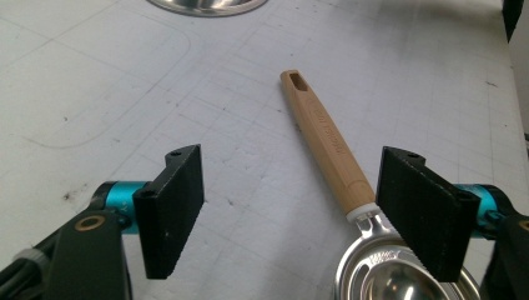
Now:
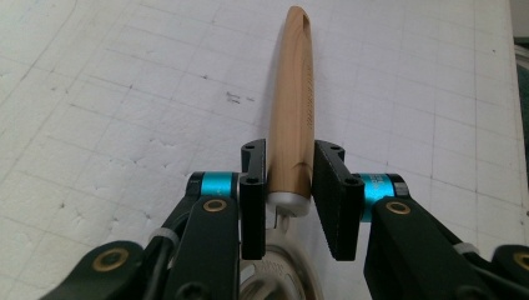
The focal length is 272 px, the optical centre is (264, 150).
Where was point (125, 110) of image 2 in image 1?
[219, 124]
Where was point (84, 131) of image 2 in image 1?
[187, 134]
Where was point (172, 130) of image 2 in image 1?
[253, 144]
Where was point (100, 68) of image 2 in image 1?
[203, 93]
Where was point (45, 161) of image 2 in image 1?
[158, 150]
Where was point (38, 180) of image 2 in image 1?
[151, 163]
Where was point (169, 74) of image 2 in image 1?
[252, 104]
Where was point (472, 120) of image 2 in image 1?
[490, 174]
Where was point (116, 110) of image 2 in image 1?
[212, 123]
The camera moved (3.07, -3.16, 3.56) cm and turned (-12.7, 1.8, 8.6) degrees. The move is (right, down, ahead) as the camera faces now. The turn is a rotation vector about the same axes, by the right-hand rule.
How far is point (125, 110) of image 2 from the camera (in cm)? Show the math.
Same point in image 1: (219, 124)
Lens distortion: small
Without the rotation = (219, 124) rotated by (12.7, -1.8, -8.6) degrees = (200, 69)
Disparity in x = 200 - 125 = 75 px
Pixels from centre = 200 - 264 = -64 px
Depth = (focal length * move right - pixels from centre * move ahead) / disparity = (272 * 3.07 - (-64) * 3.56) / 75 = (835.04 - (-227.84)) / 75 = 1062.88 / 75 = 14.2 cm
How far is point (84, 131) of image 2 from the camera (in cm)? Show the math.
Same point in image 1: (187, 134)
Lens distortion: small
Without the rotation = (187, 134) rotated by (12.7, -1.8, -8.6) degrees = (169, 85)
Disparity in x = 169 - 84 = 85 px
Pixels from centre = 169 - 264 = -95 px
Depth = (focal length * move right - pixels from centre * move ahead) / disparity = (272 * 3.07 - (-95) * 3.56) / 85 = (835.04 - (-338.2)) / 85 = 1173.24 / 85 = 13.8 cm
